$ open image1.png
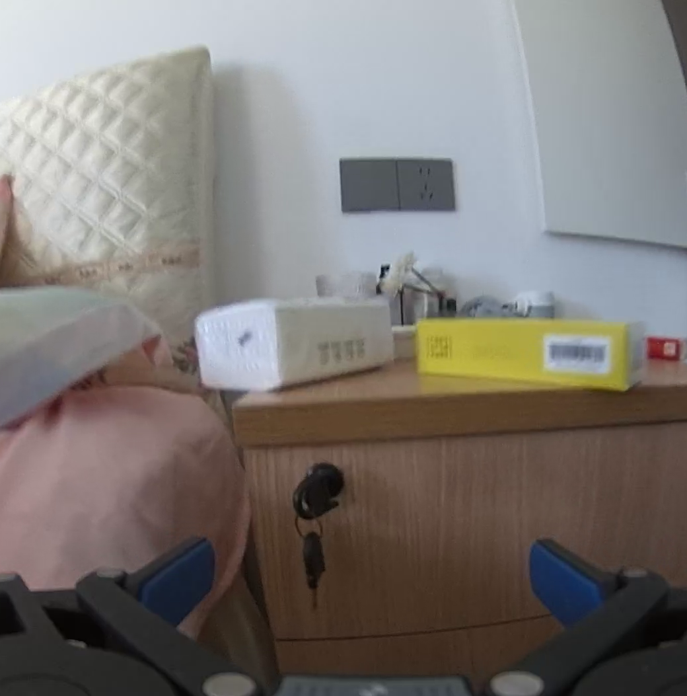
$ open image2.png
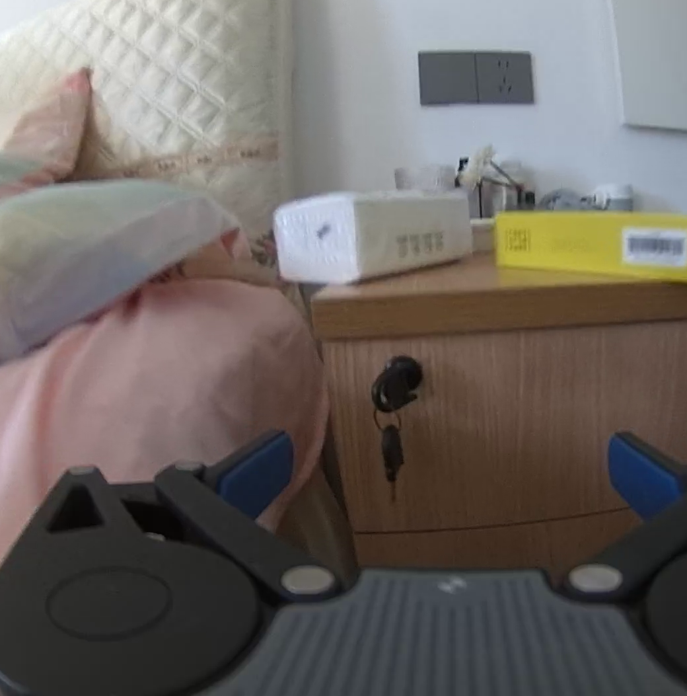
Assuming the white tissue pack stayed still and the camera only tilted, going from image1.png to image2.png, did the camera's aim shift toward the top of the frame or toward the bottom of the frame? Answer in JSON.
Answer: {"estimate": "toward the bottom of the frame"}
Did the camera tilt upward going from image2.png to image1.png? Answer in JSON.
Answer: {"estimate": "yes"}
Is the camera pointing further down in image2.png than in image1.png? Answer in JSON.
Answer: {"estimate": "yes"}
